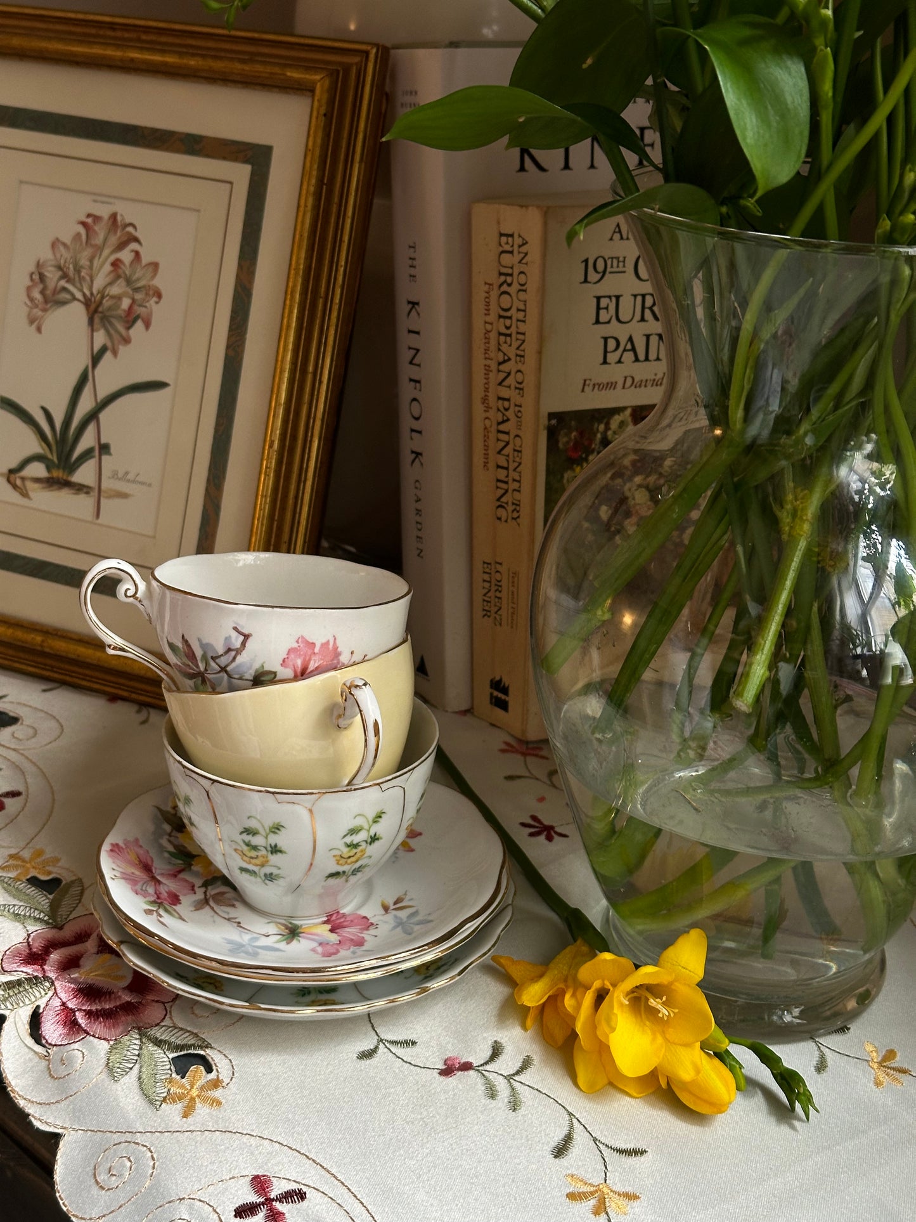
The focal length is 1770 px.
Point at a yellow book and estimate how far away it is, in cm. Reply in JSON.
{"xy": [544, 406], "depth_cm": 72.9}
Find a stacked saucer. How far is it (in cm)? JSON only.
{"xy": [305, 954], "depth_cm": 57.7}
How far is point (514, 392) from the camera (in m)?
0.738
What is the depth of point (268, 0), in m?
0.922
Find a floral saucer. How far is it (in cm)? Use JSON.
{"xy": [303, 995], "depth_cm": 56.3}
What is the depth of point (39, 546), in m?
0.800
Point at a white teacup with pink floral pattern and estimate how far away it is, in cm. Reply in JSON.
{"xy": [255, 615], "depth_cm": 57.6}
